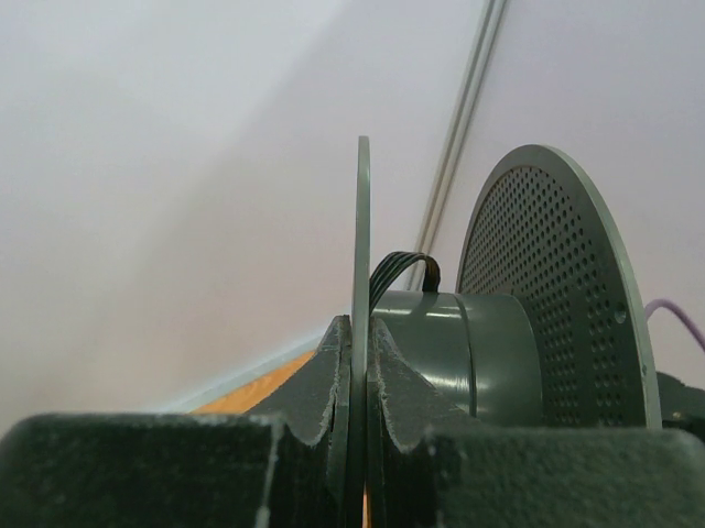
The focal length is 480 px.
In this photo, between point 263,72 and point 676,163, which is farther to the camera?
point 676,163

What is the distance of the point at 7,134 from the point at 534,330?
508mm

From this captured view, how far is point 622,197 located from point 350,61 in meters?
0.47

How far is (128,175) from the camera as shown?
1.802 feet

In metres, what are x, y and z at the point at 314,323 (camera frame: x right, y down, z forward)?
(-0.075, 0.120, 0.957)

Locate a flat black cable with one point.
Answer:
[396, 271]

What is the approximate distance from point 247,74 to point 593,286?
1.811 ft

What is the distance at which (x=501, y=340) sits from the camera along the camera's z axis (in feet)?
0.53

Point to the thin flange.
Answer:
(362, 253)

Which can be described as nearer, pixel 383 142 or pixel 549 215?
pixel 549 215

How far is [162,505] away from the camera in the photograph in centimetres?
2.9

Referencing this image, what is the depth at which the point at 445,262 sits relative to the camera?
41.42 inches

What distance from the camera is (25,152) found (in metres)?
0.47

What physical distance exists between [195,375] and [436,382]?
718 mm

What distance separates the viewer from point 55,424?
33 mm

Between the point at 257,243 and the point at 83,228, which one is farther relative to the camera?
the point at 257,243

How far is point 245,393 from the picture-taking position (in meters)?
0.84

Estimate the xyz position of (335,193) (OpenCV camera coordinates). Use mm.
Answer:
(-28, -118, 798)

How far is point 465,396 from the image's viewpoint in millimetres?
156
